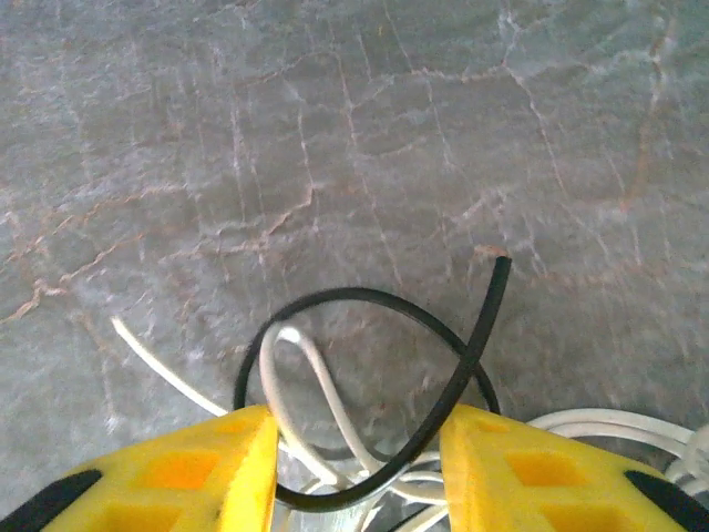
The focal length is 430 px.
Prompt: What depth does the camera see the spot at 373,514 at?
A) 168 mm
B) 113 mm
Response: B

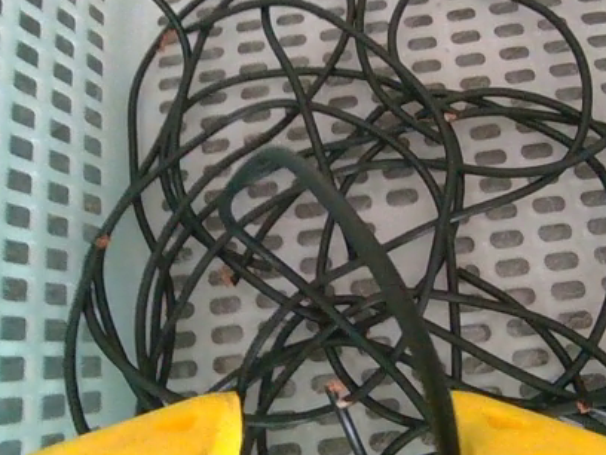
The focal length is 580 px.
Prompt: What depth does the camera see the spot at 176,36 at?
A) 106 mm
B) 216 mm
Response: B

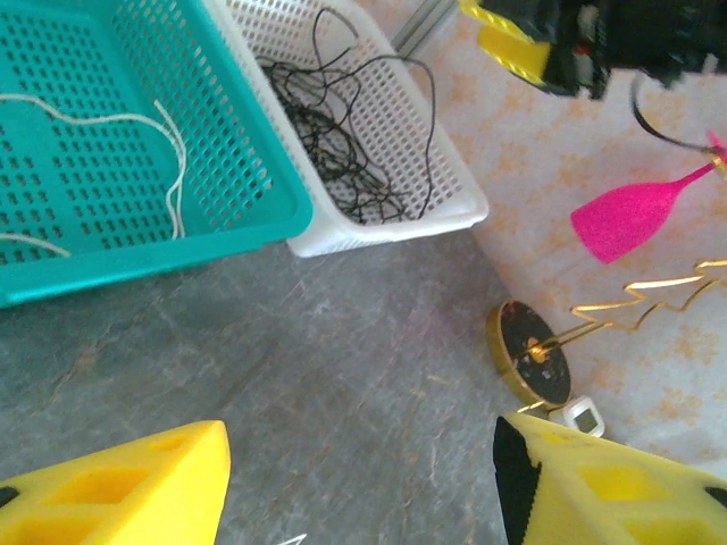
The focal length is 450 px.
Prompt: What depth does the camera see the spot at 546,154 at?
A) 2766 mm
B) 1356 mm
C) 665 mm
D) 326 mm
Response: C

